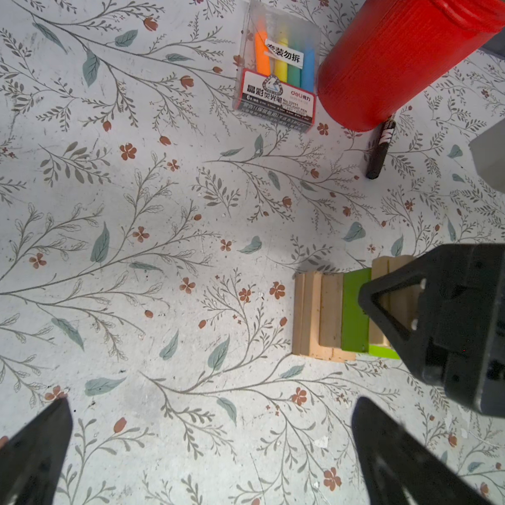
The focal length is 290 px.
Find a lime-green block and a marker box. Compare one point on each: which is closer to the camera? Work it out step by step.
Lime-green block: pixel (355, 320), depth ≈ 22.1 cm
Marker box: pixel (276, 78), depth ≈ 32.5 cm
Compare the depths: 22.1 < 32.5
Answer: lime-green block
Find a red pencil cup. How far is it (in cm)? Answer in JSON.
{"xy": [402, 43], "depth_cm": 26.5}
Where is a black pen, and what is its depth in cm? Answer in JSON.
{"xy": [377, 156], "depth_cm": 34.7}
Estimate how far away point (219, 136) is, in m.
0.311
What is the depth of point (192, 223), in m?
0.282
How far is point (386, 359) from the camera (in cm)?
30.7
